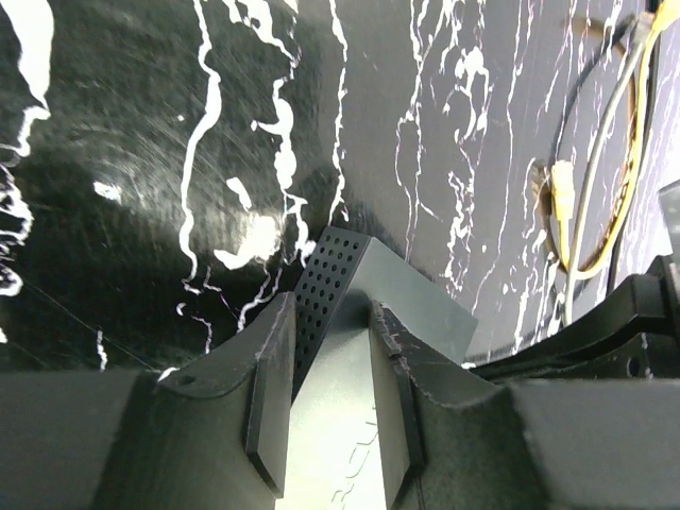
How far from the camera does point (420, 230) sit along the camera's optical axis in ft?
0.664

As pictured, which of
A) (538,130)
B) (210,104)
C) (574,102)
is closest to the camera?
(210,104)

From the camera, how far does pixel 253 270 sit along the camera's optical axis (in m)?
0.143

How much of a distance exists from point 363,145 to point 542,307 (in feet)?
0.803

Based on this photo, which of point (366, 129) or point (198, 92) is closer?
point (198, 92)

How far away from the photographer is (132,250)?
0.115 m

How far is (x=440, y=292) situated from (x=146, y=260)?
0.118m

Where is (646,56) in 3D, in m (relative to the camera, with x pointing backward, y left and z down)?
(-0.374, -0.278, -0.184)

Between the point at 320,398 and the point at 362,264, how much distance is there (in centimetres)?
4.9

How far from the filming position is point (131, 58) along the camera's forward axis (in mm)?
105

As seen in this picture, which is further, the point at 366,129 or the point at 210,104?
the point at 366,129

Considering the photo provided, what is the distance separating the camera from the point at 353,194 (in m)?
0.168

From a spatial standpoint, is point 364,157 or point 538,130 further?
point 538,130

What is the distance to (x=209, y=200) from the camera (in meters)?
0.127

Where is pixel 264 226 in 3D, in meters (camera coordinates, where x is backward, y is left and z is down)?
(-0.143, 0.027, -0.011)

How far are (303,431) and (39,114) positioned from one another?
0.387ft

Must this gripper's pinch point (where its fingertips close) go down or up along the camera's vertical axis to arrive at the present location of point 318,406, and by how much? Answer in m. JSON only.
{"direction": "down", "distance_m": 0.032}

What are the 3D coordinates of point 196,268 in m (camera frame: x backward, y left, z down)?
(-0.129, 0.045, 0.003)

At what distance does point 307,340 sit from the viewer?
142 mm

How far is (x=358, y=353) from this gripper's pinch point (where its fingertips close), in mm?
17

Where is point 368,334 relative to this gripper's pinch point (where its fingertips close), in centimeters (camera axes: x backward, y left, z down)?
(-0.3, -1.2, 0.8)

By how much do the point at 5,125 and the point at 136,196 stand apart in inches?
1.22

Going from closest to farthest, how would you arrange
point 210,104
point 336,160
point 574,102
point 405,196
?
1. point 210,104
2. point 336,160
3. point 405,196
4. point 574,102

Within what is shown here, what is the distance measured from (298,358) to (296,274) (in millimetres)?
32

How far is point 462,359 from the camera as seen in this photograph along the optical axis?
0.091 metres

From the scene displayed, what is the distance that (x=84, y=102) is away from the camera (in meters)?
0.100

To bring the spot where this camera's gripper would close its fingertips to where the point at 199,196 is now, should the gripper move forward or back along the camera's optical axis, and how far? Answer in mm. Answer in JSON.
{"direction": "back", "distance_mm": 24}
